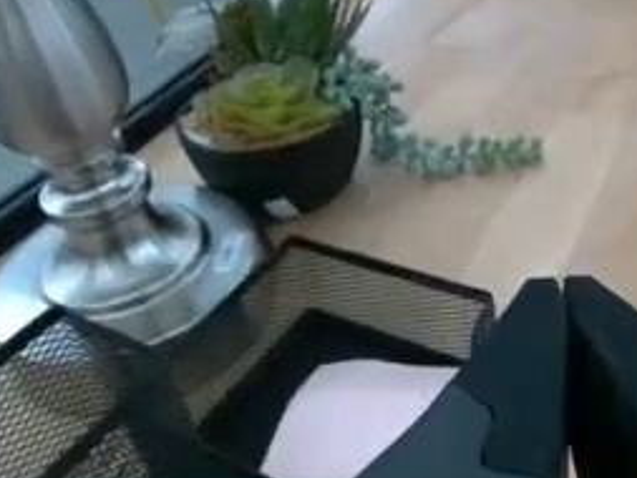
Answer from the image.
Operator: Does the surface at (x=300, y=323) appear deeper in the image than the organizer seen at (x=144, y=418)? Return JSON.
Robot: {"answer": true}
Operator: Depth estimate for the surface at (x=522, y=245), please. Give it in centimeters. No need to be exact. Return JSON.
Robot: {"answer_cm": 41}
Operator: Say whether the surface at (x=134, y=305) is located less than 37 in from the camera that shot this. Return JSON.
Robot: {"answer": true}
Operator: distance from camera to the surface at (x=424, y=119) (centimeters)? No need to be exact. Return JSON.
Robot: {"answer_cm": 52}
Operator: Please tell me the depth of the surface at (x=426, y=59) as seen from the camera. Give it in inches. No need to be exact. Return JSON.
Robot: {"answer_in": 23}
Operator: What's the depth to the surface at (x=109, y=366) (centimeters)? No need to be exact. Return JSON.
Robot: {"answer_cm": 27}
